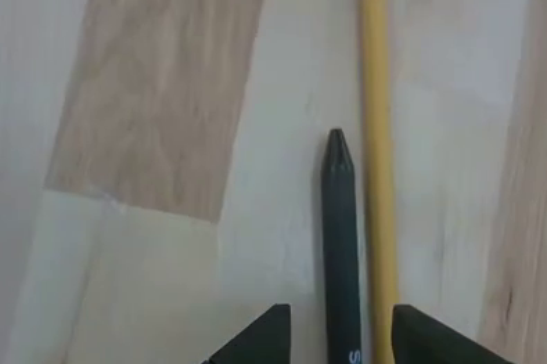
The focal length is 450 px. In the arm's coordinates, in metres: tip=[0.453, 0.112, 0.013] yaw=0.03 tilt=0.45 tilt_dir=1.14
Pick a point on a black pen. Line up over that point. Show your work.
Black pen: pixel (339, 270)
Spot straight below the gripper: (327, 315)
Gap right in the image: about 0.003 m
Gap up in the image: about 0.012 m
Image right, in the arm's axes = (cos(yaw), sin(yaw)) = (cos(0.03), sin(0.03)) = (1.000, 0.030)
Image up, in the arm's axes = (-sin(yaw), cos(yaw)) = (-0.030, 1.000)
Move = gap right * image right + gap up * image up = 0.003 * (1.000, 0.030) + 0.012 * (-0.030, 1.000) = (0.003, 0.012) m
Goal = tip + move = (0.453, 0.112) + (0.003, 0.012) = (0.456, 0.124) m
Length of the move = sqrt(0.003^2 + 0.012^2) = 0.012 m
Lined up to begin with (within 0.02 m)? 0.012 < 0.02, so yes
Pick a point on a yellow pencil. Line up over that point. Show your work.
Yellow pencil: pixel (378, 158)
Spot straight below the gripper: (327, 315)
Gap right in the image: about 0.016 m
Gap up in the image: about 0.045 m
Image right, in the arm's axes = (cos(yaw), sin(yaw)) = (cos(0.03), sin(0.03)) = (1.000, 0.030)
Image up, in the arm's axes = (-sin(yaw), cos(yaw)) = (-0.030, 1.000)
Move = gap right * image right + gap up * image up = 0.016 * (1.000, 0.030) + 0.045 * (-0.030, 1.000) = (0.015, 0.045) m
Goal = tip + move = (0.453, 0.112) + (0.015, 0.045) = (0.468, 0.157) m
Length of the move = sqrt(0.015^2 + 0.045^2) = 0.047 m
Lined up to begin with (within 0.02 m)? 0.047 >= 0.02, so no
